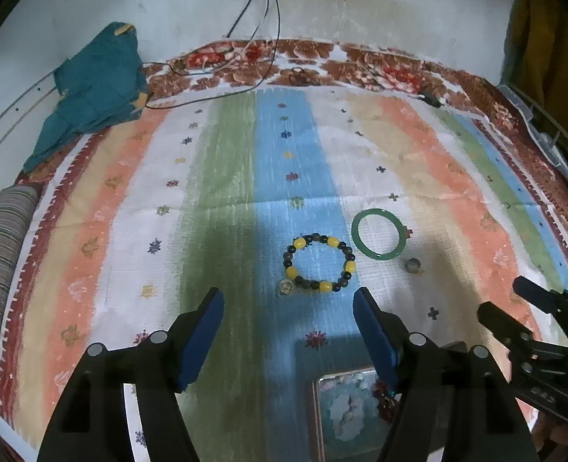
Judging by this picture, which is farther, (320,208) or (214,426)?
(320,208)

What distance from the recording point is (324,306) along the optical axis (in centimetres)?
23.7

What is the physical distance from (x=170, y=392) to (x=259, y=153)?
37.2 centimetres

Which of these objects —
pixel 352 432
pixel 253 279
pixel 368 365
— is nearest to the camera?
pixel 352 432

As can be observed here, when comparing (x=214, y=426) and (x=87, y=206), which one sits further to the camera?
(x=87, y=206)

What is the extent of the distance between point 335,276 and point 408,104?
0.571m

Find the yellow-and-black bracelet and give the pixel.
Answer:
[320, 263]

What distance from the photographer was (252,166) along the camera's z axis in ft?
1.178

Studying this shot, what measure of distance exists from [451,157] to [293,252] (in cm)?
41.3

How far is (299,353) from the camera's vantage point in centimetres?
20.8

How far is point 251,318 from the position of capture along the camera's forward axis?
226mm

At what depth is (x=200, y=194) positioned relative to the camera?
12.73 inches

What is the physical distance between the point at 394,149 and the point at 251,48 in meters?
0.650

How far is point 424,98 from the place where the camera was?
1.867 feet

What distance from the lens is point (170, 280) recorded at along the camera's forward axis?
24.4cm

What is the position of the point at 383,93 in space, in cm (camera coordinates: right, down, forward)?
(28.8, -40.0, 56.0)

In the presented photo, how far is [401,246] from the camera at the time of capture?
276 millimetres

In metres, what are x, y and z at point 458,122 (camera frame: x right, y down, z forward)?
(0.526, -0.329, 0.516)
